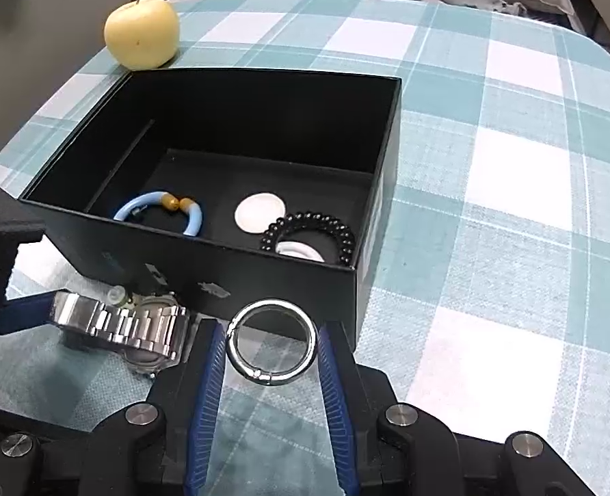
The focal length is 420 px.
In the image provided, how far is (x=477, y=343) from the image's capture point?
0.621 feet

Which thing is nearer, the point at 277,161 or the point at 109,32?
the point at 277,161

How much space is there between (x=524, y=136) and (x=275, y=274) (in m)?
0.222

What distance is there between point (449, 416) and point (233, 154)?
8.20 inches

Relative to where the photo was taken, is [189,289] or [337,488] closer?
[337,488]

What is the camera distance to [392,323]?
0.660ft

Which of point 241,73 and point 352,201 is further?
point 352,201

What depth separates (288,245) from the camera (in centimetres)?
22.6

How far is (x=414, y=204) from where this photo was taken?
0.793ft

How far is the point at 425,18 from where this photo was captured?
379mm

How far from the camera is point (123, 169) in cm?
25.0

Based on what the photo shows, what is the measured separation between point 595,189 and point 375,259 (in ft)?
0.547

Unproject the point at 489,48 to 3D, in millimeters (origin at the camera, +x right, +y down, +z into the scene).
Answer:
(178, -184, 338)

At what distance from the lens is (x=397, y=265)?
22.0 centimetres

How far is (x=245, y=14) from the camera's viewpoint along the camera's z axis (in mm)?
425

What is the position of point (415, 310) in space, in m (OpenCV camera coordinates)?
(0.055, 0.031, 0.204)

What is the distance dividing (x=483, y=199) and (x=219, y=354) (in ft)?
0.633

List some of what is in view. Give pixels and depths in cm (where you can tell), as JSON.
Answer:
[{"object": "table", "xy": [535, 175], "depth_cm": 24.4}, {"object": "black bead bracelet", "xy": [308, 232]}, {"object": "white disc", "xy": [259, 213], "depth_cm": 24.4}, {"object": "silver ring bangle", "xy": [271, 341]}, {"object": "blue bangle", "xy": [158, 213]}, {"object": "yellow apple", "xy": [142, 33], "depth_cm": 32.7}]
